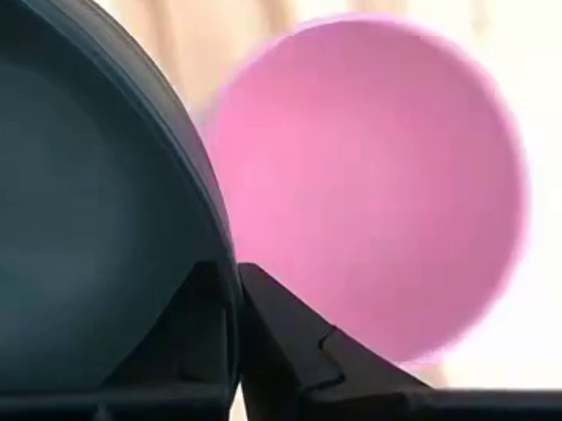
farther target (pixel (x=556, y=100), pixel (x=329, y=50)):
pixel (x=556, y=100)
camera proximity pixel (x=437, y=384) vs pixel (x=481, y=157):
pixel (x=481, y=157)
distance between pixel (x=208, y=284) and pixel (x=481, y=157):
19.9 cm
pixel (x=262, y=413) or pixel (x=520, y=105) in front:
pixel (x=262, y=413)
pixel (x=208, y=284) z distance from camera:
9.2 cm
